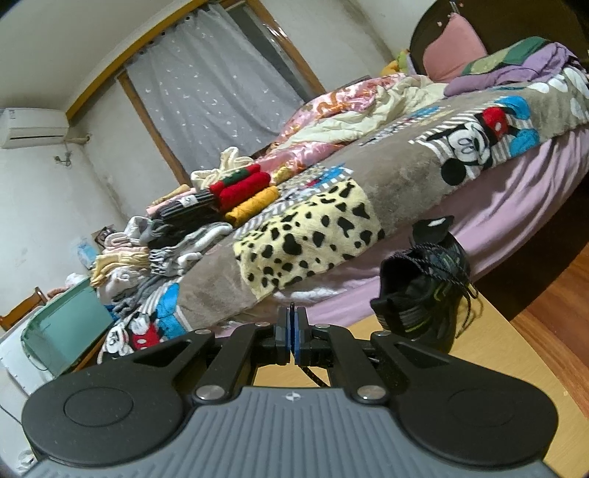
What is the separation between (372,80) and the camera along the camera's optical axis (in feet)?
4.400

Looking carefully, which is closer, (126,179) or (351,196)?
(351,196)

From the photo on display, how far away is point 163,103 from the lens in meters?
2.062

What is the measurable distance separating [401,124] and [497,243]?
0.630 m

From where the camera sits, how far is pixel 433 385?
0.054m

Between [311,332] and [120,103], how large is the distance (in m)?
2.991

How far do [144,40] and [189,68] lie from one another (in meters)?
0.614

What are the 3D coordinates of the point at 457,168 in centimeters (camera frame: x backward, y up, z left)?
(-47.0, 16.5, -34.1)

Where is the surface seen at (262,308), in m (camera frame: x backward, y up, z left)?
(-0.557, -0.124, 0.059)

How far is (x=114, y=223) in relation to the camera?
2273mm

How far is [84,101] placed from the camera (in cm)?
188.9

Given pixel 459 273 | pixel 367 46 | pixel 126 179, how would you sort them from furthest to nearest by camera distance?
pixel 126 179 → pixel 367 46 → pixel 459 273

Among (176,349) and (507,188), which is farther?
(507,188)

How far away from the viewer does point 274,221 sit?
1.918 ft

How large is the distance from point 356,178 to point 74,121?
318.6cm

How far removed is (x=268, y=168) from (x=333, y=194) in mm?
913

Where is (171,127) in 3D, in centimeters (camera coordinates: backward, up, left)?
(-214.6, 109.8, 108.3)

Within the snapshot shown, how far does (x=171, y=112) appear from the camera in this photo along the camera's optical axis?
2097 mm

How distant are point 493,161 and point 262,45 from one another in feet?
7.727

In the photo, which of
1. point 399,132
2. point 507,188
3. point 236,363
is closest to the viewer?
point 236,363

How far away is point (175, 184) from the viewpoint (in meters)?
2.368

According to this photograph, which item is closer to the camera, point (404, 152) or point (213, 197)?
point (404, 152)

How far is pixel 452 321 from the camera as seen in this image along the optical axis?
0.310 meters
